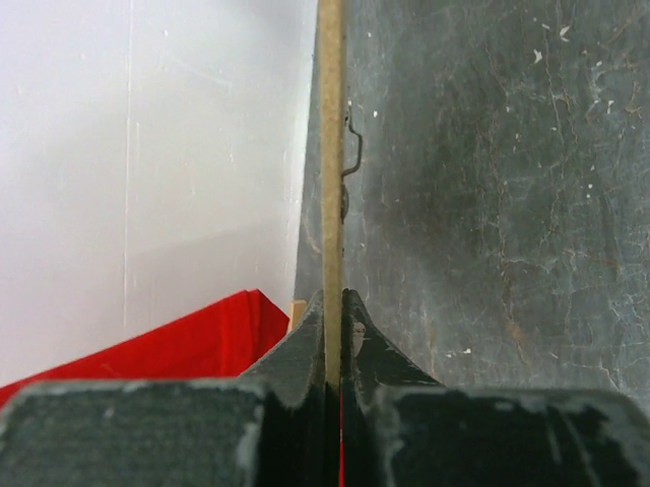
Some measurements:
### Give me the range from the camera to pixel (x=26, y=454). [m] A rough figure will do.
0.03 metres

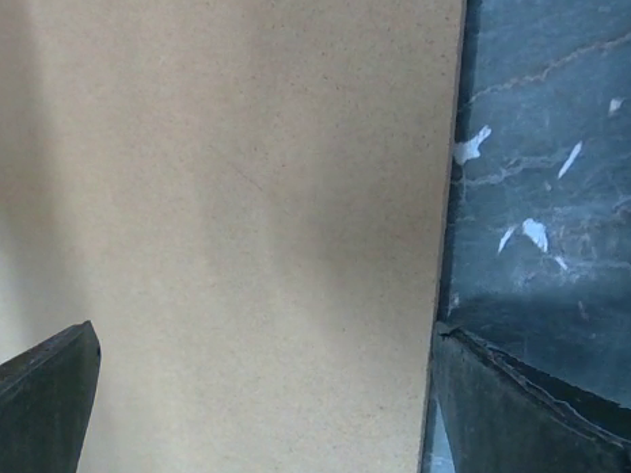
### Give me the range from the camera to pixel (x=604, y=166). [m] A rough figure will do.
0.12 metres

